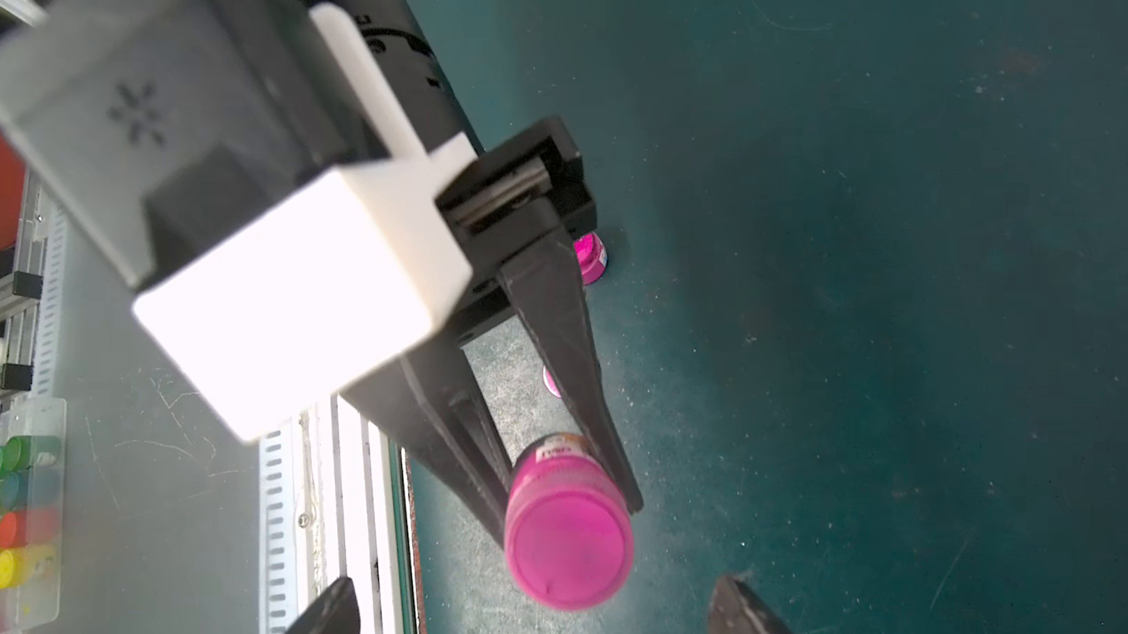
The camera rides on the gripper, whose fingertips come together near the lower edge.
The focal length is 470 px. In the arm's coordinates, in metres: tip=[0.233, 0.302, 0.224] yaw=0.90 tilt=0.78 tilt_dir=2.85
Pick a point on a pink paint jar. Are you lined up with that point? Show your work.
Pink paint jar: at (565, 531)
Going straight down, the gripper lands at: (555, 583)
Error right in the picture ≈ 0.003 m
Error up in the picture ≈ 0.012 m
Picture right, in the arm's axes = (cos(yaw), sin(yaw)) = (cos(0.90), sin(0.90)) = (0.622, 0.783)
Picture up, in the arm's axes = (-sin(yaw), cos(yaw)) = (-0.783, 0.622)
Move = error right × picture right + error up × picture up = 0.003 × (0.622, 0.783) + 0.012 × (-0.783, 0.622) = (-0.008, 0.010) m
Target = tip + move = (0.233, 0.302) + (-0.008, 0.010) = (0.225, 0.312) m
Length of the move = √((-0.008)² + 0.010²) = 0.013 m
Lined up (within 0.02 m)? 0.013 < 0.02, so yes
